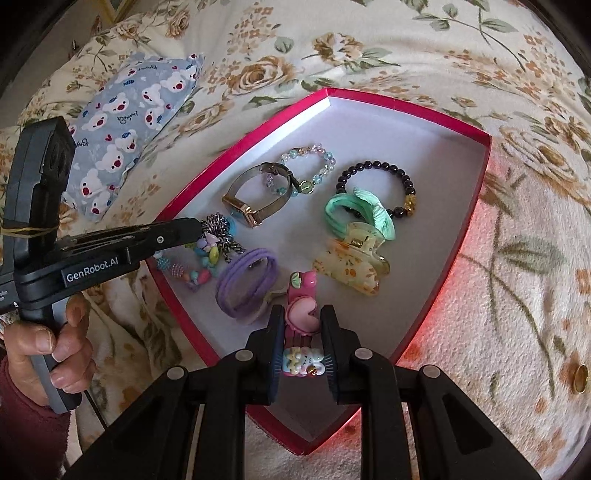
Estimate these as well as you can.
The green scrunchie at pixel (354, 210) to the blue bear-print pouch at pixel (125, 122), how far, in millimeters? 584 millimeters
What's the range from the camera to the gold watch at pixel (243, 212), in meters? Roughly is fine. 0.16 meters
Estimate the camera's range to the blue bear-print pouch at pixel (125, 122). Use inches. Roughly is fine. 14 inches
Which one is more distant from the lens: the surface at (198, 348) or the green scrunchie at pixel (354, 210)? the green scrunchie at pixel (354, 210)
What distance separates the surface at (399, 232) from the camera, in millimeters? 144 millimeters
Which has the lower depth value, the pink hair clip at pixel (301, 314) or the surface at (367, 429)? the surface at (367, 429)
